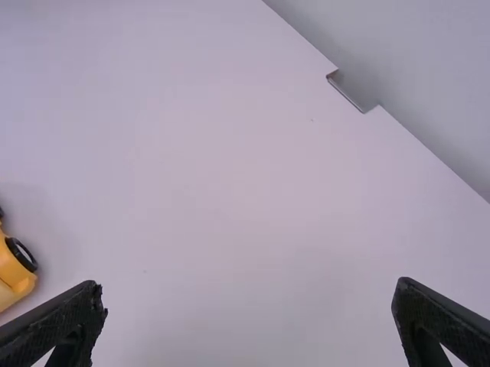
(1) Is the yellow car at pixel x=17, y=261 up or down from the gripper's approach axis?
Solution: down
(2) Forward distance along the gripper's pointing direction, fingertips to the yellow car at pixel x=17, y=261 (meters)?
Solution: 0.076
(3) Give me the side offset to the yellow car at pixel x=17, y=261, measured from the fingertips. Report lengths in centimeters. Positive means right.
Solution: -14.4
